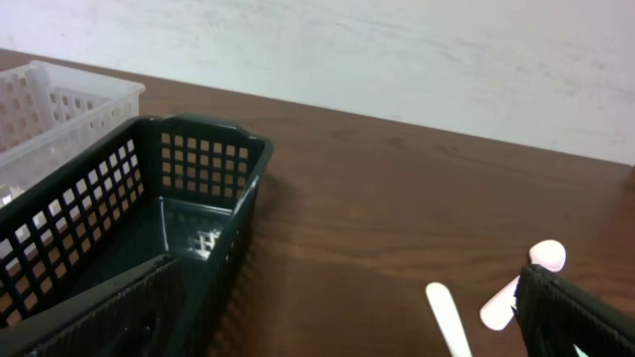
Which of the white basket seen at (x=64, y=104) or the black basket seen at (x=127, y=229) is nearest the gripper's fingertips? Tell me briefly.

The closer one is the black basket.

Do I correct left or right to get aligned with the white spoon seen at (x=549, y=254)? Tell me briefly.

Hmm, right.

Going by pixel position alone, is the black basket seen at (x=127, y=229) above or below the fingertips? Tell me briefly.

In the picture, the black basket seen at (x=127, y=229) is above the fingertips.

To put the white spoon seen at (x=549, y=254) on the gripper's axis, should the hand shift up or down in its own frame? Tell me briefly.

Move down.

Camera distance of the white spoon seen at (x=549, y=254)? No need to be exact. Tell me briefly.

375 millimeters or so.

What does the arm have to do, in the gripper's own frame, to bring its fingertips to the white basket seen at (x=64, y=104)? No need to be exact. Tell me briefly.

Go 296 millimeters left, 30 millimeters down and 282 millimeters forward.

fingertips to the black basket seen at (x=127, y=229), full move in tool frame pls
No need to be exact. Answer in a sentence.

The gripper should go 191 millimeters left, 111 millimeters down and 178 millimeters forward.

